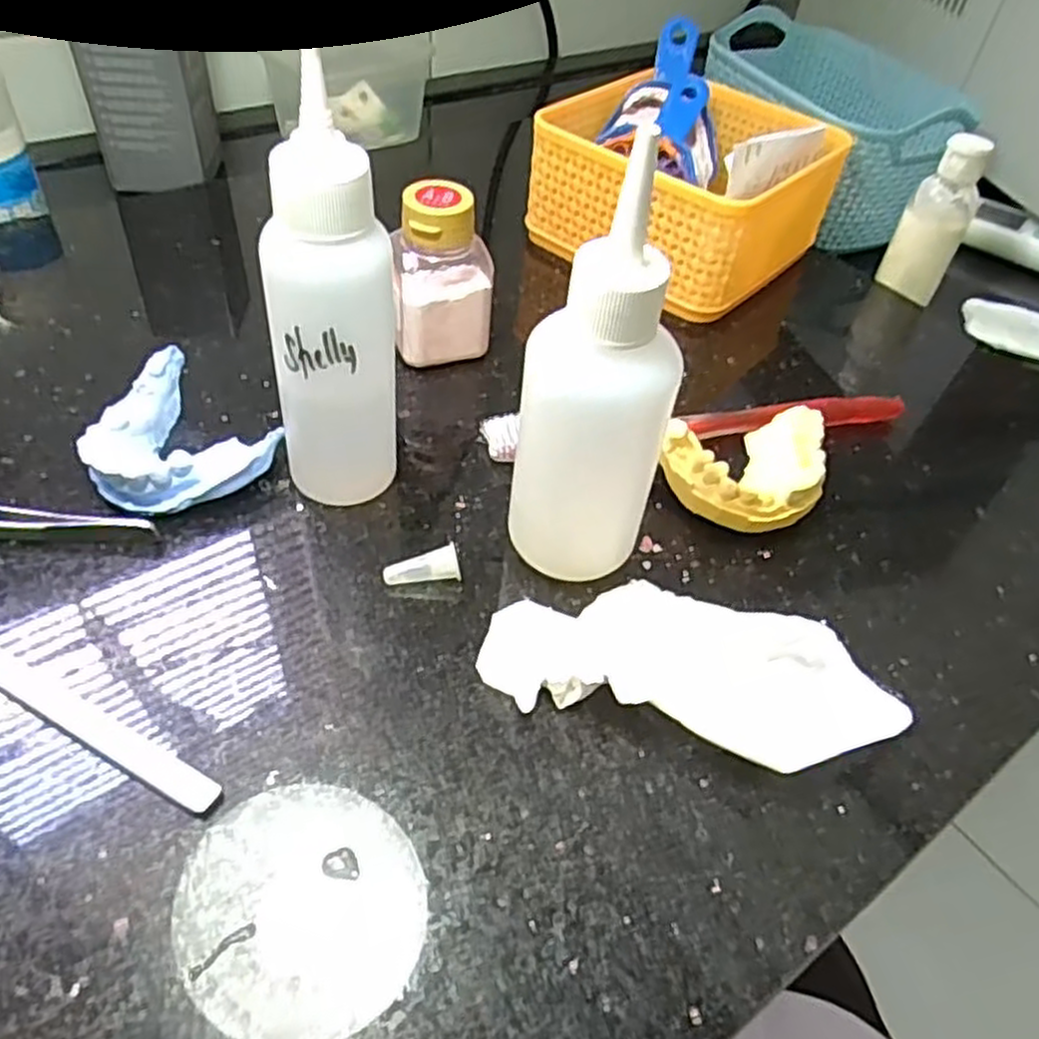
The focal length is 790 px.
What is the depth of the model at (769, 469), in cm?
30.9
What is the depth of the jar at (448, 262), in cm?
34.1
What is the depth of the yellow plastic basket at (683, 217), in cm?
43.4
